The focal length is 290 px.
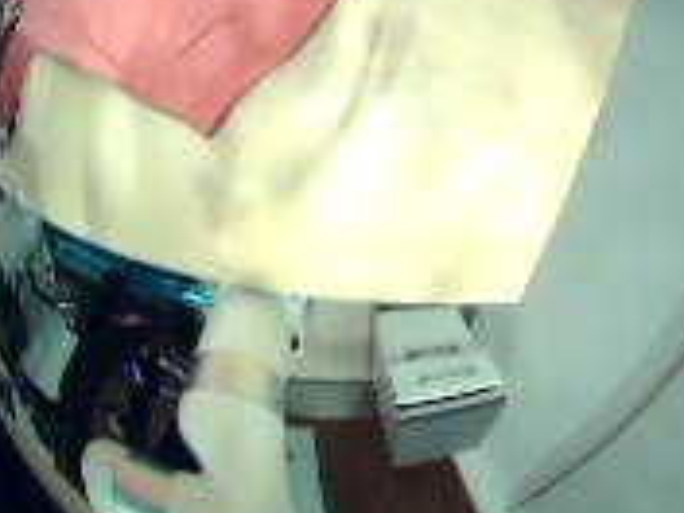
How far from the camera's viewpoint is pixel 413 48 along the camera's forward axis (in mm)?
197

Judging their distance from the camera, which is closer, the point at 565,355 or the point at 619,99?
the point at 619,99

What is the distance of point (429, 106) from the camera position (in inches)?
8.84

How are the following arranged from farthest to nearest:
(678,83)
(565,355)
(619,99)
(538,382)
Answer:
(538,382) > (565,355) > (619,99) > (678,83)

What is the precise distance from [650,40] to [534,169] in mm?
693

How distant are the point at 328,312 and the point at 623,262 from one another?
1174 mm

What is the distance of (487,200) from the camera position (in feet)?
0.909

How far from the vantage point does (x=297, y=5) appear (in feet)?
0.598

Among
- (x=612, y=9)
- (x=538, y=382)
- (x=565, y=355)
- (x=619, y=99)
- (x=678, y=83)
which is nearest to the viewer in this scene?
(x=612, y=9)

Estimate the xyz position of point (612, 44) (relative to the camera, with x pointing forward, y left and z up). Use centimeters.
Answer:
(16.2, -27.9, 22.0)

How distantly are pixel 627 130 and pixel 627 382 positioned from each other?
691mm

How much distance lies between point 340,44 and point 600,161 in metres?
0.795

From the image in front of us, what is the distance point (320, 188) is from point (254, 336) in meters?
0.156

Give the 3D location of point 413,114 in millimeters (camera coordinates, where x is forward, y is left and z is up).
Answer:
(230, -57, 122)

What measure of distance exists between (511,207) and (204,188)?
31.5 centimetres

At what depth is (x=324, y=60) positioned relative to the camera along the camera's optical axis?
20.8cm

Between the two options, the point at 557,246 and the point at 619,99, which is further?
the point at 557,246

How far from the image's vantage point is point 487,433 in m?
1.095

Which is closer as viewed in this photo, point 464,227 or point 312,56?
point 312,56

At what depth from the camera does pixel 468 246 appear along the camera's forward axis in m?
0.311

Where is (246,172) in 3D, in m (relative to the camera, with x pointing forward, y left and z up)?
(0.266, 0.088, 0.069)

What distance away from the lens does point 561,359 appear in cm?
74.7

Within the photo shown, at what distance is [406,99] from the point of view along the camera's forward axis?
0.728 ft
